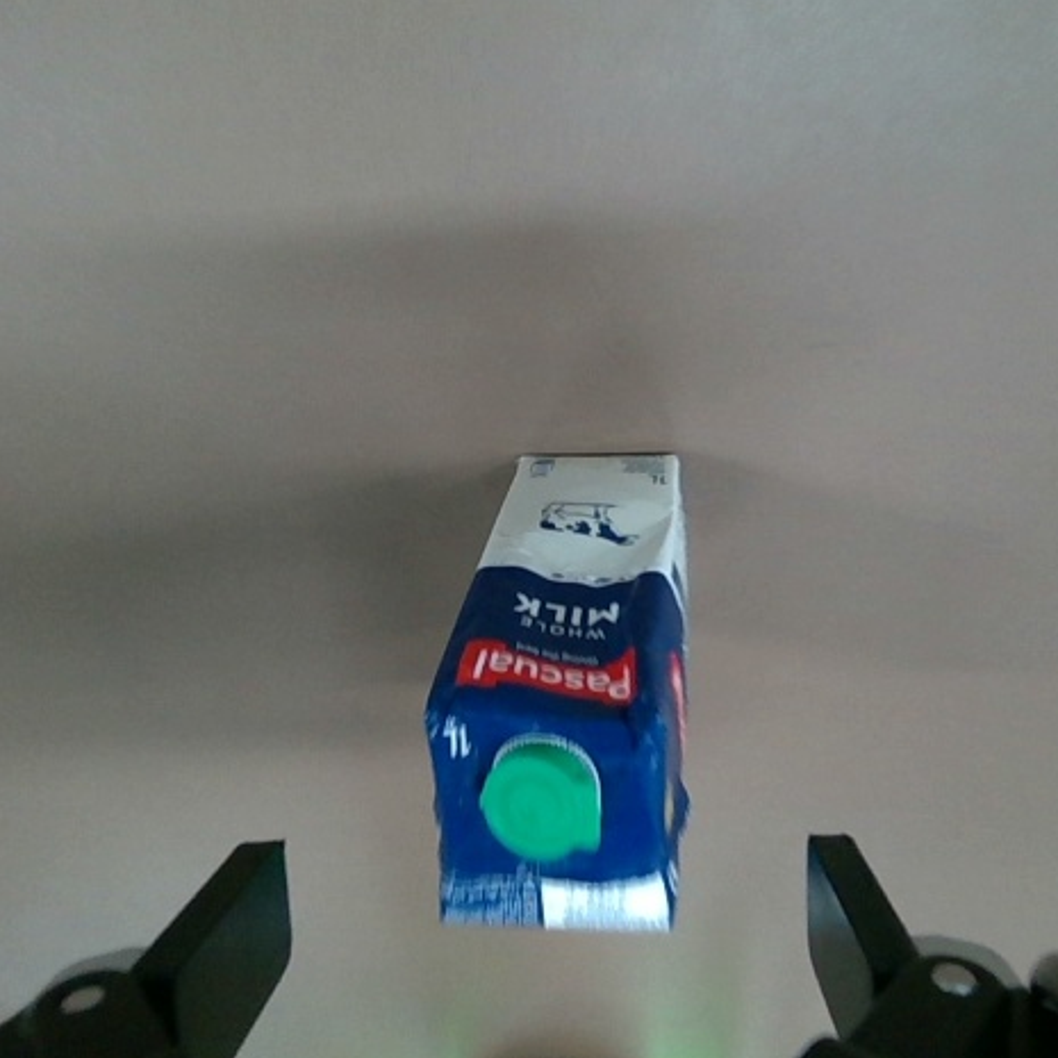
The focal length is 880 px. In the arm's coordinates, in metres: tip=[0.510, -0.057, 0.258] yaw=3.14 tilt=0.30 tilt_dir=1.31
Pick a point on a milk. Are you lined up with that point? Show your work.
Milk: at (567, 711)
Where the gripper would land: (620, 430)
Error right in the image ≈ -0.006 m
Error up in the image ≈ -0.028 m
Image right, in the arm's axes = (cos(yaw), sin(yaw)) = (cos(3.14), sin(3.14)) = (-1.000, 0.002)
Image up, in the arm's axes = (-sin(yaw), cos(yaw)) = (-0.002, -1.000)
Move = error right × image right + error up × image up = -0.006 × (-1.000, 0.002) + (-0.028) × (-0.002, -1.000) = (0.006, 0.028) m
Goal = tip + move = (0.510, -0.057) + (0.006, 0.028) = (0.516, -0.029) m
Length of the move = √(0.006² + 0.028²) = 0.029 m
Lined up (within 0.02 m)? 0.029 ≥ 0.02, so no
